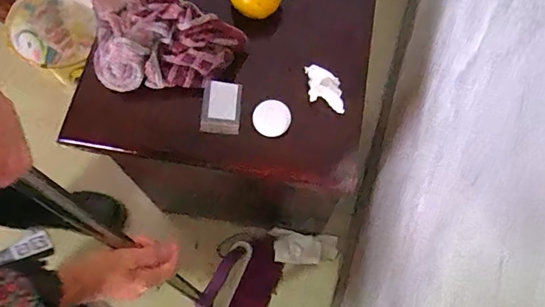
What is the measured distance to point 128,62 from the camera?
1.860 ft

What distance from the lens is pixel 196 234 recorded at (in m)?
1.019

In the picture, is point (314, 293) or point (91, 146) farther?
point (314, 293)

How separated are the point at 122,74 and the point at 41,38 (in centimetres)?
57.0

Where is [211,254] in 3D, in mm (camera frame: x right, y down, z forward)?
(-135, 223, 1003)

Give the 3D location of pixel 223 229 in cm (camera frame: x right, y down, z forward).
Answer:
(-11.0, 17.1, 101.6)

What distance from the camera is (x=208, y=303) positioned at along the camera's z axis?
2.845ft

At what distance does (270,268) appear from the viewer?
38.85 inches

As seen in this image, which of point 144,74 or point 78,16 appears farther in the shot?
point 78,16

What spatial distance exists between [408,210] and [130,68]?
395 mm

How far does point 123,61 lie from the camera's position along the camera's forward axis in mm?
566

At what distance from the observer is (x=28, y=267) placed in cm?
45.8

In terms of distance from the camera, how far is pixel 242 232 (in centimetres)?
101.0

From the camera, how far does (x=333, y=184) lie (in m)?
0.566

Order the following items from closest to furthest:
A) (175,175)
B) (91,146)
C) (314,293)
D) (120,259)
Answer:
1. (120,259)
2. (91,146)
3. (175,175)
4. (314,293)

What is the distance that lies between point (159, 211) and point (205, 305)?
26.8 centimetres

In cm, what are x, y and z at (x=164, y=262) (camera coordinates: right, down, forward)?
(-12.6, 12.7, 53.0)

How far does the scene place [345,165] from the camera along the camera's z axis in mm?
586

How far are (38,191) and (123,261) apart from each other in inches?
5.93

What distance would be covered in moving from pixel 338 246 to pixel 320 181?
44.9cm

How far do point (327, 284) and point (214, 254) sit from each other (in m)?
0.255

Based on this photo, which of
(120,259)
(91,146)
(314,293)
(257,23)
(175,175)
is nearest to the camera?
(120,259)

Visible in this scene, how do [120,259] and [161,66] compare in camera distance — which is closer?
[120,259]
